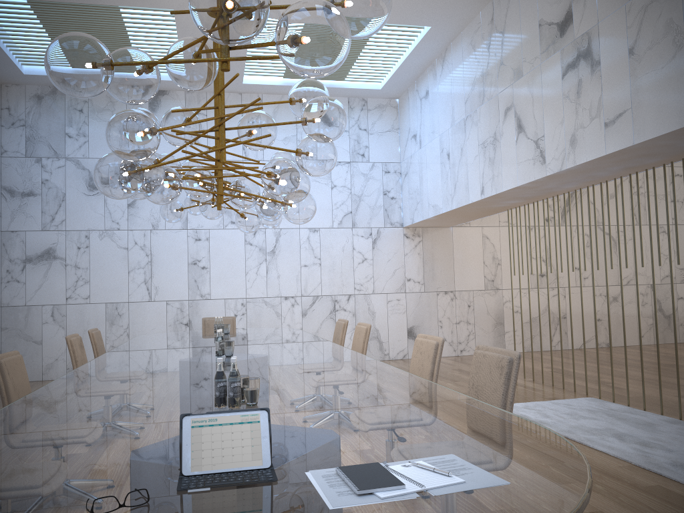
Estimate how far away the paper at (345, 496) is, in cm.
150.0
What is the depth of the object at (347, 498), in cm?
151.0
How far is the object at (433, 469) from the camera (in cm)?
158.1
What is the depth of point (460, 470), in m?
1.569
